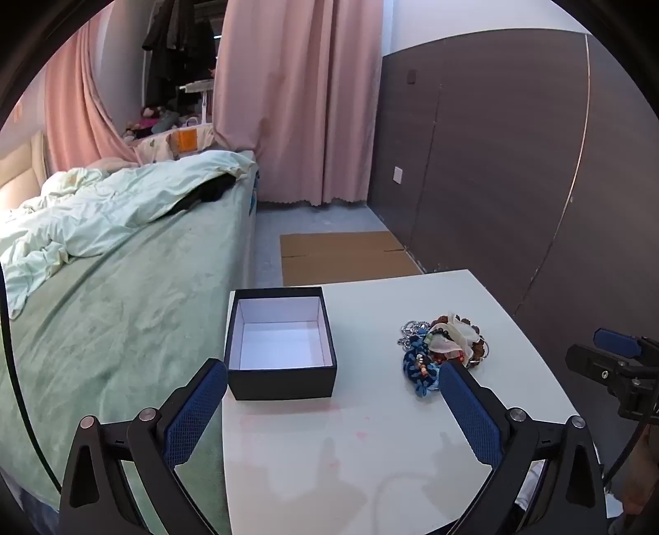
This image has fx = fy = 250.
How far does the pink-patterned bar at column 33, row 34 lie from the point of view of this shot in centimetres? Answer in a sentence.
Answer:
I don't see any pink-patterned bar in this image.
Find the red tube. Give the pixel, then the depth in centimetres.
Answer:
I can't find the red tube in this picture.
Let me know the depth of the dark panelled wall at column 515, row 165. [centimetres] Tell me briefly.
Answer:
About 57.7 cm.
